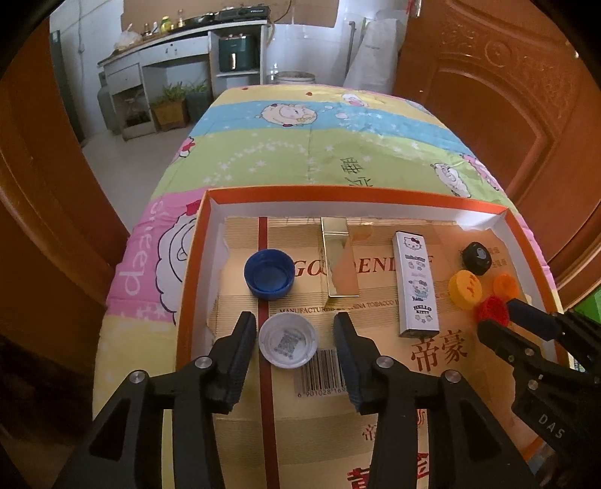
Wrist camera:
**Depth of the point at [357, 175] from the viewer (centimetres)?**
21.7 cm

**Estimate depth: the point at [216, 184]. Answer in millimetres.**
202 mm

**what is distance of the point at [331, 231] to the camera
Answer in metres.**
0.148 m

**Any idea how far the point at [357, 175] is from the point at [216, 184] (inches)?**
5.5 in

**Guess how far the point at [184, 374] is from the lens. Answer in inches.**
2.7 in

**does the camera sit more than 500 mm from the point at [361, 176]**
no

